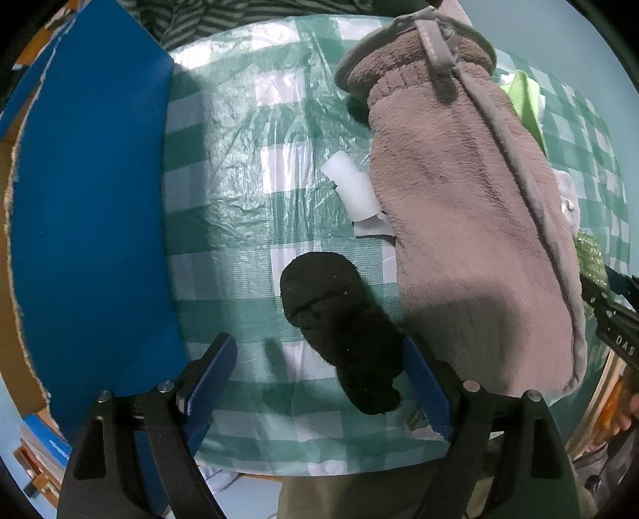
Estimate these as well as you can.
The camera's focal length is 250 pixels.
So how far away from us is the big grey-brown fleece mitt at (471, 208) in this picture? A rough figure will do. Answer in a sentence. The range from the camera to the big grey-brown fleece mitt at (471, 208) is 9 centimetres.
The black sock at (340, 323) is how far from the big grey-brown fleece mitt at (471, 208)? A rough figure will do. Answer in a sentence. As the crow flies, the big grey-brown fleece mitt at (471, 208) to the black sock at (340, 323) is 8 centimetres.
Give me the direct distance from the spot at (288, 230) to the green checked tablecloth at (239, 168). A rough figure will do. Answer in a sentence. The real-world distance between the spot at (288, 230) and the green checked tablecloth at (239, 168) is approximately 5 centimetres.
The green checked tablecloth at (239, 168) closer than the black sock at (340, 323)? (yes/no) No
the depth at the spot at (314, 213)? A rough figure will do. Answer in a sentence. The spot at (314, 213) has a depth from the camera of 14 centimetres.
